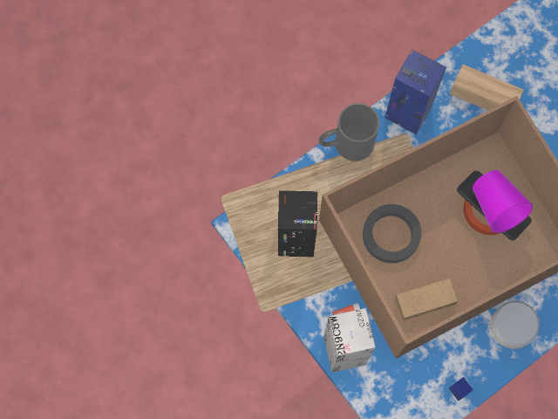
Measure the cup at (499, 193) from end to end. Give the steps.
True size: about 11.4 cm
Endpoints: (489, 172), (515, 225)
Size in pixels = sqrt((515 - 489)^2 + (225 - 172)^2) = 59 px
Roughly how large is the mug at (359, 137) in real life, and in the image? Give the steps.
True size: about 8.7 cm
Endpoints: (338, 120), (372, 148)
Size in pixels = sqrt((372 - 338)^2 + (148 - 120)^2) = 44 px
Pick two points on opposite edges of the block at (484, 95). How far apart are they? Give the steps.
True size: about 6.3 cm
Endpoints: (480, 107), (492, 77)
Size in pixels = sqrt((492 - 480)^2 + (107 - 77)^2) = 32 px
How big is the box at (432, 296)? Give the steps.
True size: about 10.7 cm
Endpoints: (399, 307), (454, 290)
Size in pixels = sqrt((454 - 399)^2 + (307 - 290)^2) = 58 px
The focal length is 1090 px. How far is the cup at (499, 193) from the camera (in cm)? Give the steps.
Depth = focal length * true size / size in pixels = 1090 * 11.4 / 59 = 210.6 cm
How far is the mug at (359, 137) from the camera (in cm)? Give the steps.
Depth = focal length * true size / size in pixels = 1090 * 8.7 / 44 = 215.5 cm
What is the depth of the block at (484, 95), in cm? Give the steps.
Depth = focal length * true size / size in pixels = 1090 * 6.3 / 32 = 214.6 cm
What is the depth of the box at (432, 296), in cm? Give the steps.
Depth = focal length * true size / size in pixels = 1090 * 10.7 / 58 = 201.1 cm
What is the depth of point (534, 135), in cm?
195.7
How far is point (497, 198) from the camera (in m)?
1.96
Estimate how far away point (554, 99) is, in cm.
214.5
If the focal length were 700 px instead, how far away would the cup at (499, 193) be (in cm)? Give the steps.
Depth = focal length * true size / size in pixels = 700 * 11.4 / 59 = 135.3 cm
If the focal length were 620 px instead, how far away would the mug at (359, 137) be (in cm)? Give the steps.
Depth = focal length * true size / size in pixels = 620 * 8.7 / 44 = 122.6 cm
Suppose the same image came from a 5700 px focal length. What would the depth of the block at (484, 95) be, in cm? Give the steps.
Depth = focal length * true size / size in pixels = 5700 * 6.3 / 32 = 1122.2 cm
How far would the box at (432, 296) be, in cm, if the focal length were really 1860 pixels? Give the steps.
Depth = focal length * true size / size in pixels = 1860 * 10.7 / 58 = 343.1 cm
